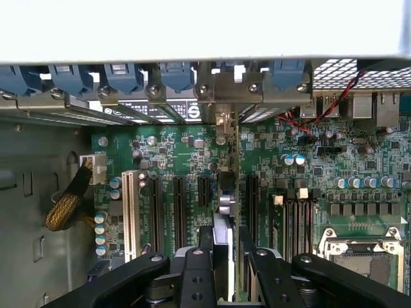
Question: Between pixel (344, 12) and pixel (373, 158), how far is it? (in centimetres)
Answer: The vector from pixel (373, 158) to pixel (344, 12) has a length of 19.2 centimetres.

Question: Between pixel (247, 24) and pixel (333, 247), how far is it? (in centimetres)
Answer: The vector from pixel (333, 247) to pixel (247, 24) has a length of 21.2 centimetres.

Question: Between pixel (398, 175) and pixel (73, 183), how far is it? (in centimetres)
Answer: The vector from pixel (73, 183) to pixel (398, 175) has a length of 25.5 centimetres.

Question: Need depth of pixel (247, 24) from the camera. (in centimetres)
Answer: Pixel (247, 24) is at a depth of 6.1 centimetres.

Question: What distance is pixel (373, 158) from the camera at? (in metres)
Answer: The camera is separated from pixel (373, 158) by 0.214 metres.

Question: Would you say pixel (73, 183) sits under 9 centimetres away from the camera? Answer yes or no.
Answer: no

